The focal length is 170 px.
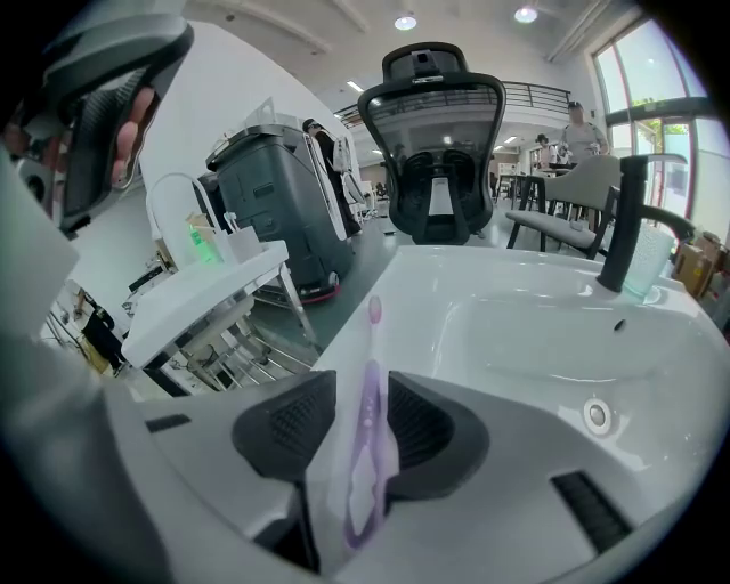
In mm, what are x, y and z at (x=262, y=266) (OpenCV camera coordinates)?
(-272, -57, 417)

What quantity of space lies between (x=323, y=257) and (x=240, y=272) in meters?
0.659

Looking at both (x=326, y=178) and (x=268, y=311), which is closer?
(x=326, y=178)

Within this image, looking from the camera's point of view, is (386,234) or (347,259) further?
(386,234)

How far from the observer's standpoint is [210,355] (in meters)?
0.824

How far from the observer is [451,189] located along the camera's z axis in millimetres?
578

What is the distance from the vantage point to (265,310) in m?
1.238

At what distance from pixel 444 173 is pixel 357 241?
1.607 m

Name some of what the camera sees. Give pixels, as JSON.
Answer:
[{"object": "purple toothbrush", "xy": [371, 382]}]

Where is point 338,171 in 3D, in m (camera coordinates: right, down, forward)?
(-0.297, -1.289, 1.680)

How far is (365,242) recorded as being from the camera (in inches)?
78.03

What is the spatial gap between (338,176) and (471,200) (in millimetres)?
1635

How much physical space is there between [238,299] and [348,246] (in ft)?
3.316

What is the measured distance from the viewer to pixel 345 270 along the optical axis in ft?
4.008

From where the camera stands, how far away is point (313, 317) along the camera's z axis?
94.6 cm

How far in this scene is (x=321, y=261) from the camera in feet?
3.283

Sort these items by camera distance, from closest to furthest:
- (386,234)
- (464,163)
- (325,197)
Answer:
1. (464,163)
2. (325,197)
3. (386,234)

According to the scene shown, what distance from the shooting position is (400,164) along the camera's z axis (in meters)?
0.620
